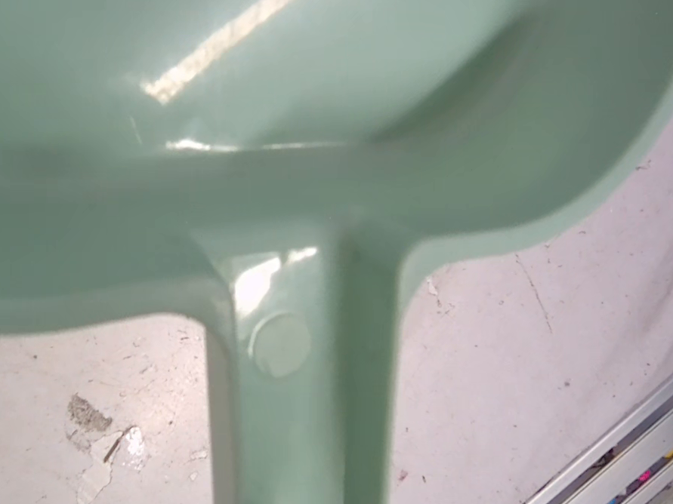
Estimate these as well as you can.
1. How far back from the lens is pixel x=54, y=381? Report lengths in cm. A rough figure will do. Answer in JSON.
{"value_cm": 17}
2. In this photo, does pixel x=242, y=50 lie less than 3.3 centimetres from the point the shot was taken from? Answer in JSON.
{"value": false}
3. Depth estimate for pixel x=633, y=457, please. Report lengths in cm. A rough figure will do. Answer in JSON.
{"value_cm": 31}
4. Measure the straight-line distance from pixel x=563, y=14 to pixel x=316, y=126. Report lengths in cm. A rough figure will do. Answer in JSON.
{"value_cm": 5}
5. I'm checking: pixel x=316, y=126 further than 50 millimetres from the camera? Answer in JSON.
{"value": true}
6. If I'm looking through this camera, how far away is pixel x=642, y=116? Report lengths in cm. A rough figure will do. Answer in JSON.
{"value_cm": 9}
